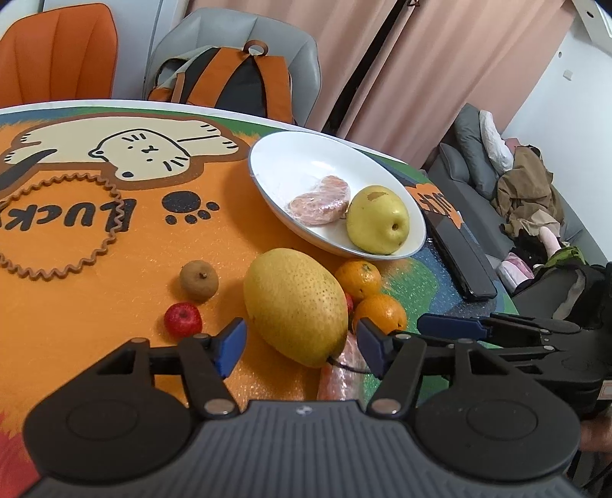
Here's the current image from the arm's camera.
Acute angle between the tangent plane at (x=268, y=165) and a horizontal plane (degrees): 38°
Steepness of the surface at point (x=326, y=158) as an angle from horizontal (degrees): 40°
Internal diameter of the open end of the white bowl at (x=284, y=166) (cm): 20 centimeters
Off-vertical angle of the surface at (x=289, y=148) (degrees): 48°
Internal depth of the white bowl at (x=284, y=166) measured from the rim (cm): 3 centimeters
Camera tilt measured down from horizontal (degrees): 42°
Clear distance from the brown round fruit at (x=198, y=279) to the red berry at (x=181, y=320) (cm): 1 centimeter
